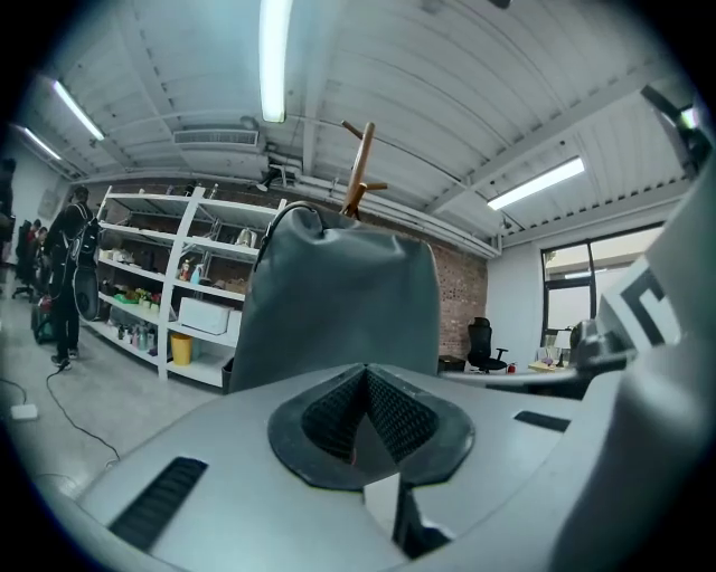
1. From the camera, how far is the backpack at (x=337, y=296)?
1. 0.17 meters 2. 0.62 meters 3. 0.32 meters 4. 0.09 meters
1
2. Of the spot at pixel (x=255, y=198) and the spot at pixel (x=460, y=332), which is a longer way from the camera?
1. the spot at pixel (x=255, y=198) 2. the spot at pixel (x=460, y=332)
2
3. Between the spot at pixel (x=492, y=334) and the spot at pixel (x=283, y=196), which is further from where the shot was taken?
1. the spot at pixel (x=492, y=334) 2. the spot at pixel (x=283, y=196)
1
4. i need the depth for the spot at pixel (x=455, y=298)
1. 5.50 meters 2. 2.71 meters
2
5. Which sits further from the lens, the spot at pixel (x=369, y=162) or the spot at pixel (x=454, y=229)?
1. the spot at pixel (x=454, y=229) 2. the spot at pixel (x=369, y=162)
1
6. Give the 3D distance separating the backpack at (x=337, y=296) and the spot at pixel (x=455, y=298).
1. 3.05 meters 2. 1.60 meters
1
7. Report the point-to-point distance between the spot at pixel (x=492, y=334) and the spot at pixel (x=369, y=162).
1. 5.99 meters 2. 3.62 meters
2
